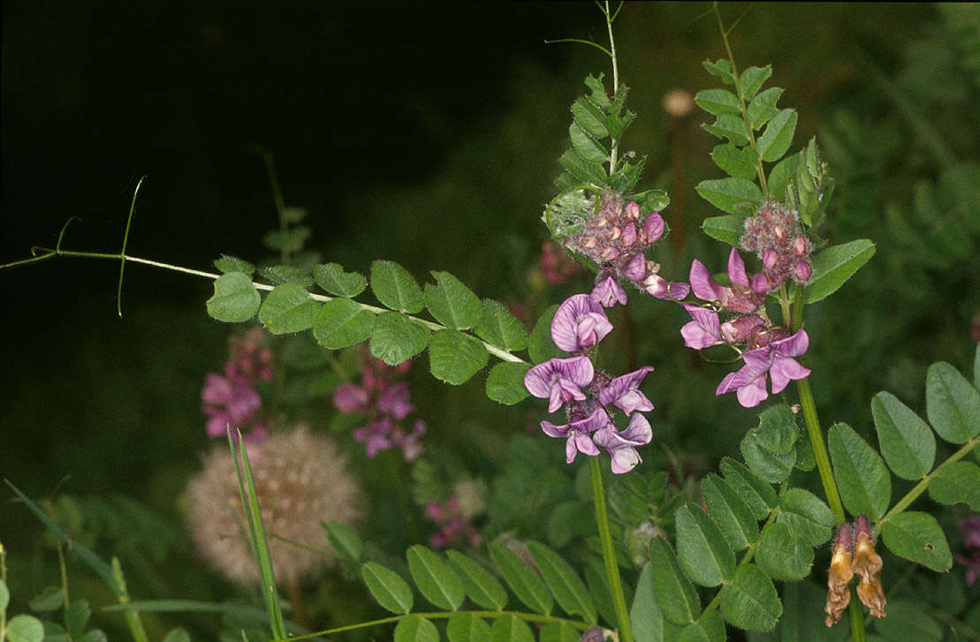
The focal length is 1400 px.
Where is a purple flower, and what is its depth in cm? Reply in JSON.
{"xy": [764, 365], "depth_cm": 23.8}
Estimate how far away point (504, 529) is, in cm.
36.8
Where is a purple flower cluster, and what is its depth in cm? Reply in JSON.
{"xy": [591, 386], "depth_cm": 25.0}
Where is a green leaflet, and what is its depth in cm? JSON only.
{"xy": [859, 472], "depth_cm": 25.1}
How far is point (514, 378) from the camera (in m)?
0.259
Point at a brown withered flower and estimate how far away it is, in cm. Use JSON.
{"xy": [839, 576], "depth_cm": 23.9}
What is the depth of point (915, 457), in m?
0.253
